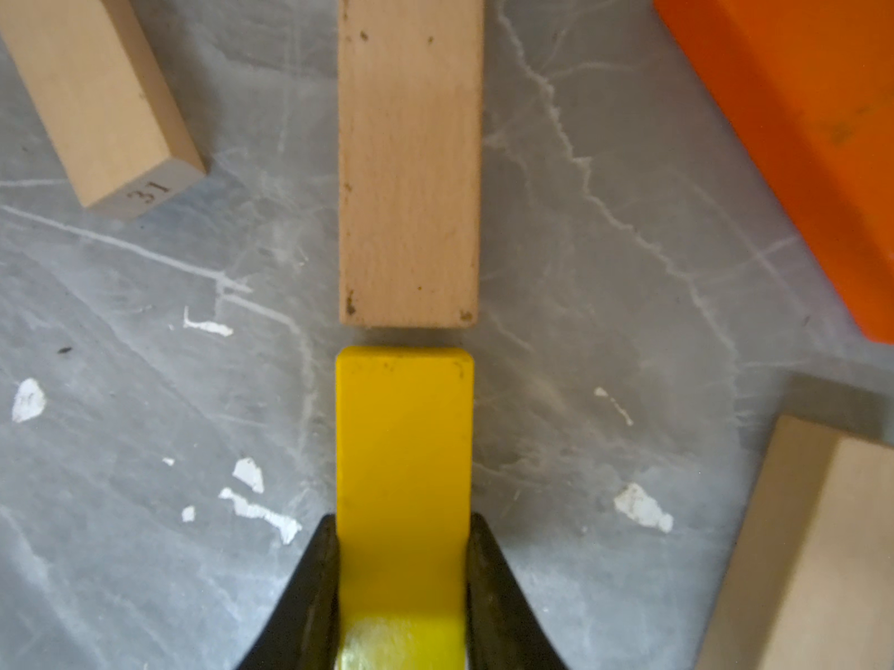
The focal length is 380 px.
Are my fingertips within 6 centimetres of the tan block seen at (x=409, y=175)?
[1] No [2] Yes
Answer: 1
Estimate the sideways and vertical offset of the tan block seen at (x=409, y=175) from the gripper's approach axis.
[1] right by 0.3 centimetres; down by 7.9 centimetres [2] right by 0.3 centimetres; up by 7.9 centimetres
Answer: 2
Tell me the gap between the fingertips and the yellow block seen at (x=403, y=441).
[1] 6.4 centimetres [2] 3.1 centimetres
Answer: 2
